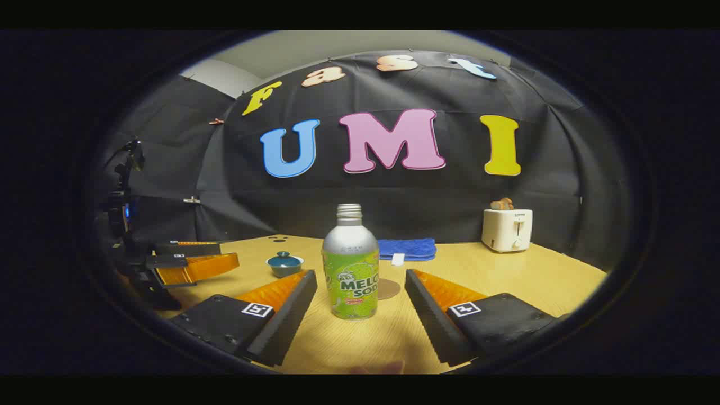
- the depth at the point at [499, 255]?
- It's roughly 17.0 inches from the lens.
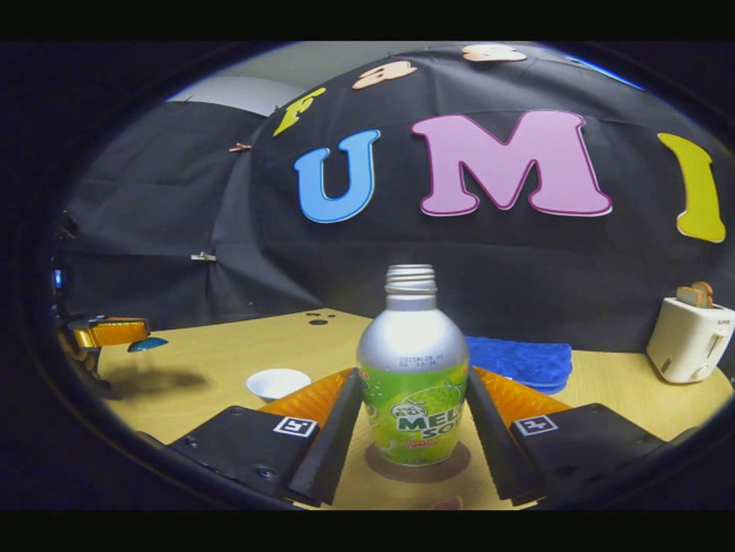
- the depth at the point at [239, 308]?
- It's roughly 28.3 inches from the lens.
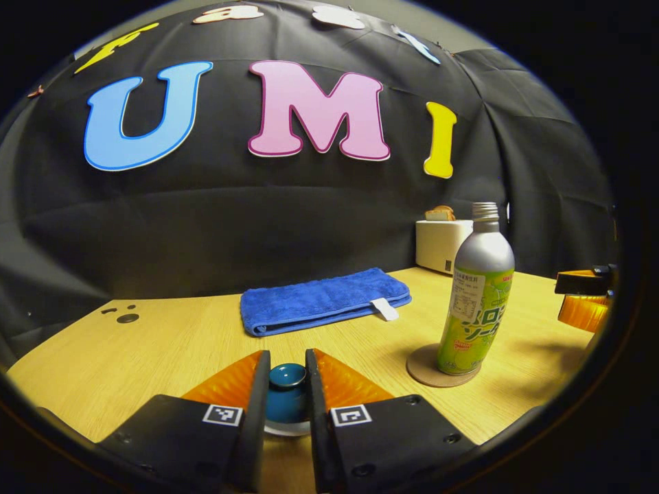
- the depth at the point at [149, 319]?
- It's roughly 11.4 inches from the lens.
